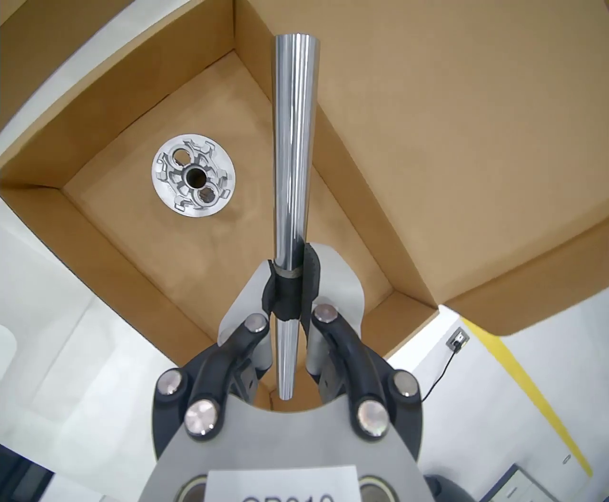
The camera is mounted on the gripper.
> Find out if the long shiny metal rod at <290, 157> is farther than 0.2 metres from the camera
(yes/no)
no
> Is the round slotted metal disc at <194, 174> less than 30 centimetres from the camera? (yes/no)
yes
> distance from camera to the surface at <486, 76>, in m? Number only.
0.134
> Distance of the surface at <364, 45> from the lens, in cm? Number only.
13.7
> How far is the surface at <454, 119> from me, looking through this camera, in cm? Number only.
14.8
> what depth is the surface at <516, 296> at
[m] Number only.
0.178
